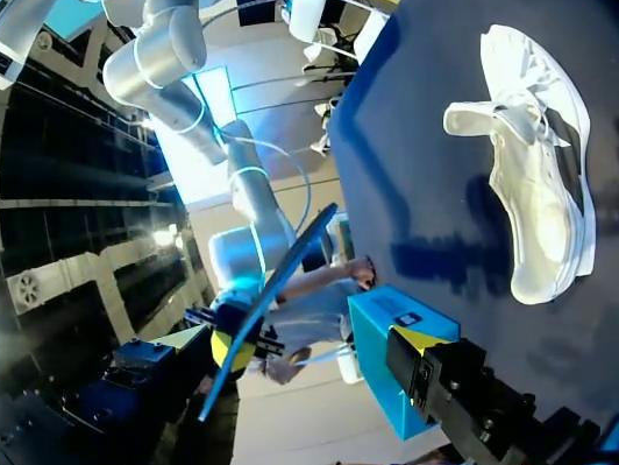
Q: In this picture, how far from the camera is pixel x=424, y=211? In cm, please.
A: The distance from the camera to pixel x=424, y=211 is 48.2cm.
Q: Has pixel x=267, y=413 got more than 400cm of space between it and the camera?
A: Nope.
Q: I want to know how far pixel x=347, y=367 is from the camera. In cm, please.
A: From the lens, pixel x=347, y=367 is about 213.2cm away.
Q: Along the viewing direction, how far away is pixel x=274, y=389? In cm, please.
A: The z-distance from the camera to pixel x=274, y=389 is 219.4cm.
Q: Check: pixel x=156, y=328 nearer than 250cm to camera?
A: Nope.
